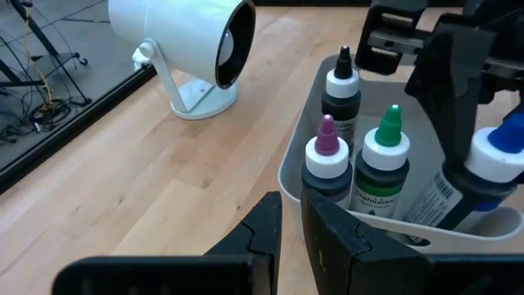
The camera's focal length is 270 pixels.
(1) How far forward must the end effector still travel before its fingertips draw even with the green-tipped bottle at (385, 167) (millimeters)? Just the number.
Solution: 56
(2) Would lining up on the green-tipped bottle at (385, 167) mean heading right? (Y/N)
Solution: Y
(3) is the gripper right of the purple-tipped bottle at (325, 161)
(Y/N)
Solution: N
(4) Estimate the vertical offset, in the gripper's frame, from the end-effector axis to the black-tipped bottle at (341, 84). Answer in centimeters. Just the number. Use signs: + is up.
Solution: +3.1
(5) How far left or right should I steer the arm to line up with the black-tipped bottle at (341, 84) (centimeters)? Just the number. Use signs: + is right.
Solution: +5.4
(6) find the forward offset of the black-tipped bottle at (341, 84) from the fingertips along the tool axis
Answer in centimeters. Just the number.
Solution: 12.9
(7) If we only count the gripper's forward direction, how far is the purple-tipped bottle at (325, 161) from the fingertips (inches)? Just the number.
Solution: 2.2
